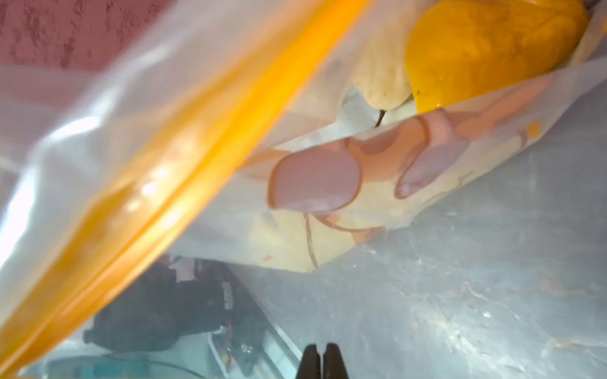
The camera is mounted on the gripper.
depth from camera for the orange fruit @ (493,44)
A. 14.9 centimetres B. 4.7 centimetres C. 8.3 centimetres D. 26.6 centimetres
A.
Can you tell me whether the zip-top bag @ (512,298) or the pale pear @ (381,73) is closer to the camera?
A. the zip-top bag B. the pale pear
A.
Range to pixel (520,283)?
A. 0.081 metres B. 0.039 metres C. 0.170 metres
C.
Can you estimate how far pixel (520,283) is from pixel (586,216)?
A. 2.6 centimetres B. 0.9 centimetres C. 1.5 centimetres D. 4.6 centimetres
D.
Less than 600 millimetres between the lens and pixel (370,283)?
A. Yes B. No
A.
